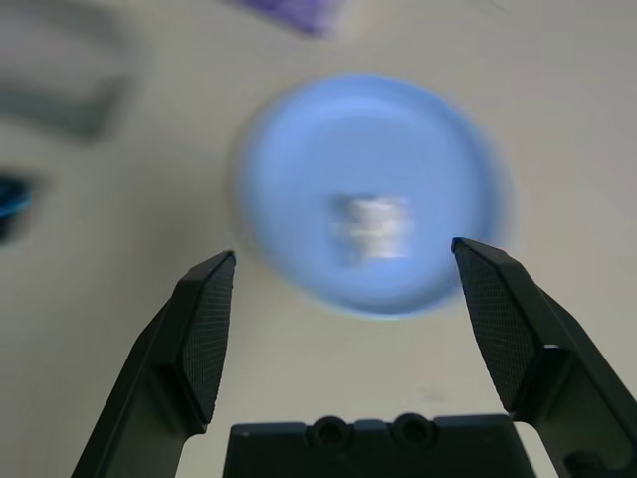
What's the depth to the spot at (531, 405)? -> 3.4 inches
At what distance from the camera does the spot at (256, 148) appear? -> 12.2 inches
Could you estimate how far the spot at (246, 316) is from the camera? -> 10.8 inches
